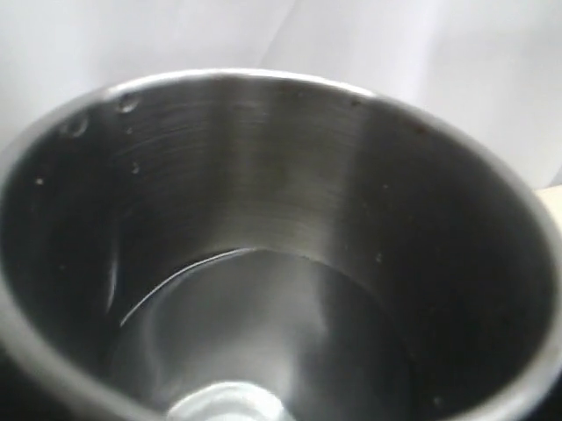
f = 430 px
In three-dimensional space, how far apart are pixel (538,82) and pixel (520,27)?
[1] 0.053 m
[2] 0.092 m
[1]
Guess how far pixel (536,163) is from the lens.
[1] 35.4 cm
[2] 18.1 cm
[1]
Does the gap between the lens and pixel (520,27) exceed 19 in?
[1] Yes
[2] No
[2]
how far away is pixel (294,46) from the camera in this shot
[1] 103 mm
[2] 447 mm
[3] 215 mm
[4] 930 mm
[3]
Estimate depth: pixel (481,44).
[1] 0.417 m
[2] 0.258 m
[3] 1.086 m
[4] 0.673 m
[2]
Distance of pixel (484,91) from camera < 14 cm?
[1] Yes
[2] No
[2]
